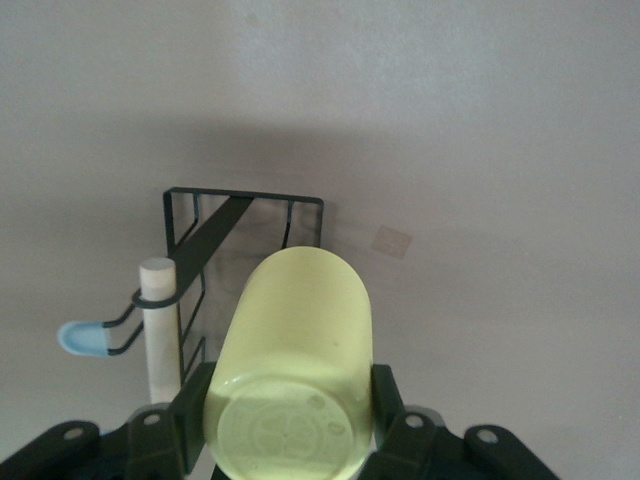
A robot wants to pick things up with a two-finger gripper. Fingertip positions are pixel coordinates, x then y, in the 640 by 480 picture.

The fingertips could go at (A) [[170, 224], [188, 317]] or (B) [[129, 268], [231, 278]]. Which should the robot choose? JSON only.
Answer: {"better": "B", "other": "finger_hits_object"}

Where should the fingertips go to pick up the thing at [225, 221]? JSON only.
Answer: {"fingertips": [[131, 288], [229, 303]]}

